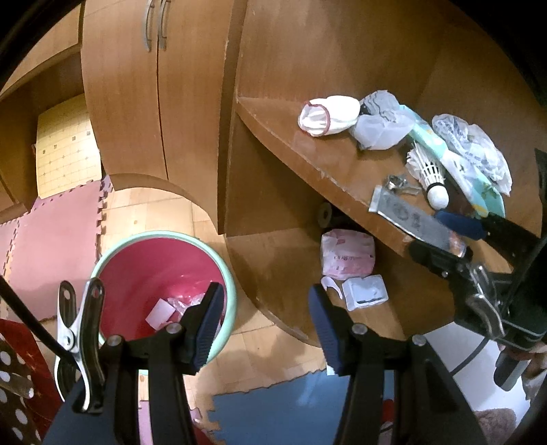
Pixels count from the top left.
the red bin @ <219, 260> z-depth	312 mm.
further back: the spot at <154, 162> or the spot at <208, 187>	The spot at <154, 162>.
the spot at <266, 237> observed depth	516 mm.
